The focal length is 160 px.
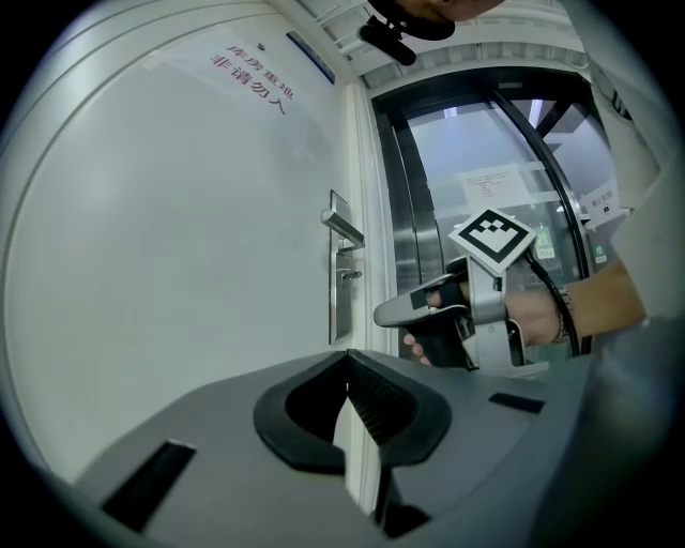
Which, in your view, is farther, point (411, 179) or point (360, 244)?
point (411, 179)

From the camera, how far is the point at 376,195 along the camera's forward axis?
46.4 cm

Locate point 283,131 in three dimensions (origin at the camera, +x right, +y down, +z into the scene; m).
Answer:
(-0.111, -0.265, 0.233)

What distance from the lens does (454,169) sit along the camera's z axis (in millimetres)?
644

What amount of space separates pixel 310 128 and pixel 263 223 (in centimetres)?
28.7

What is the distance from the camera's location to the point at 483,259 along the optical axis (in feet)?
0.36

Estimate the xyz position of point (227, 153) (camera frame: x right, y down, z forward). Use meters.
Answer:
(-0.149, -0.155, 0.154)

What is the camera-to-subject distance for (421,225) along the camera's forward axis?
0.71 metres

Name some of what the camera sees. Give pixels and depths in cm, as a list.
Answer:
- door (194, 247): 12.9 cm

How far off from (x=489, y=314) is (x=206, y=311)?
10.13 inches

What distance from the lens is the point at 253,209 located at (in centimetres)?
19.0

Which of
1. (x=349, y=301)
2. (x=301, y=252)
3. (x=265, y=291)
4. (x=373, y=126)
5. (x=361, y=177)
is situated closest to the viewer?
(x=265, y=291)

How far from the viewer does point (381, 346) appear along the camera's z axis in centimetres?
37.8

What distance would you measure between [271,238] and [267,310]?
100 millimetres

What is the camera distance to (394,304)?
0.17 metres

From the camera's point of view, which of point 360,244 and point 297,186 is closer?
point 297,186

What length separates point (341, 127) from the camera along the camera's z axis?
17.05 inches

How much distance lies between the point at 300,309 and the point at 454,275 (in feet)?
0.69
